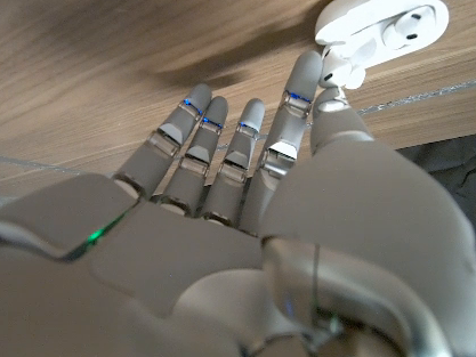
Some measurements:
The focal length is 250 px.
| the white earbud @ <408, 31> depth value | 12.9 centimeters |
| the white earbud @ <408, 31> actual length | 2.8 centimeters |
